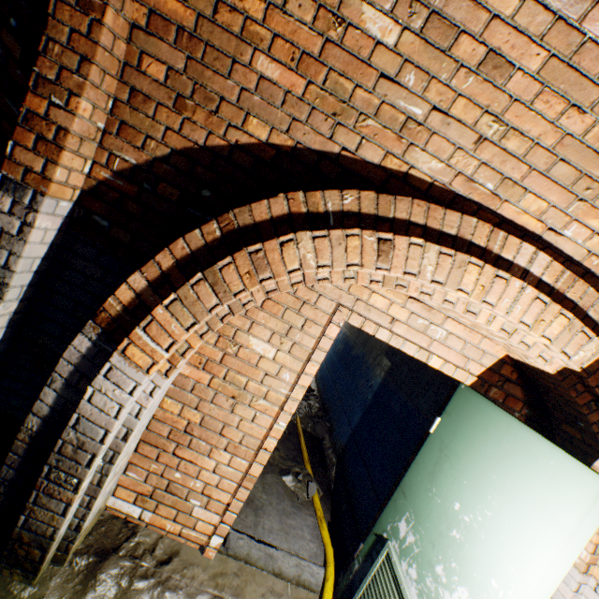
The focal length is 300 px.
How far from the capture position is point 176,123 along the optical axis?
1705 mm

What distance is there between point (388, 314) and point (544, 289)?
895 mm

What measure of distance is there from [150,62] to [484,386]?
3003 mm

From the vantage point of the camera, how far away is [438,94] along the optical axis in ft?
4.89

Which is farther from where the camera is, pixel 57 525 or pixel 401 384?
pixel 401 384

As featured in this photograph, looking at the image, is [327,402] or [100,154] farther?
[327,402]

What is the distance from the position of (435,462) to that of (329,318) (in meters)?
1.28

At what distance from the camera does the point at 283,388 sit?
2.19 metres

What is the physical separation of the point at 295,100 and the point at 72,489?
248cm

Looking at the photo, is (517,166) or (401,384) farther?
(401,384)

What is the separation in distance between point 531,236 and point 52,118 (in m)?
2.69

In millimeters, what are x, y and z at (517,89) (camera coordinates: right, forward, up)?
(1027, 1414, 992)

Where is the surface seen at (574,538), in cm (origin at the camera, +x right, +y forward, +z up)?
(116, 127, -101)

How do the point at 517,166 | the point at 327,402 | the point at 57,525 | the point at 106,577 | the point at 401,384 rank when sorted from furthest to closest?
the point at 327,402, the point at 401,384, the point at 106,577, the point at 57,525, the point at 517,166

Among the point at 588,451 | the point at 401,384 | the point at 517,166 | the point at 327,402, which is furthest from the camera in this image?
the point at 327,402

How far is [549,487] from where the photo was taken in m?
1.43

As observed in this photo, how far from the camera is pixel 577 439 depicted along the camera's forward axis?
2070mm

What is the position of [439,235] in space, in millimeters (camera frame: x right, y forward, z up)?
(775, 1658, 355)

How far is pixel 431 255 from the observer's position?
1.62 m

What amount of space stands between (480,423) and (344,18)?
7.89ft

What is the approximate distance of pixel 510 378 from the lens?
7.44ft

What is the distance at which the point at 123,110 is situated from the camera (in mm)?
1701

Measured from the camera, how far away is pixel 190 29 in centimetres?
153
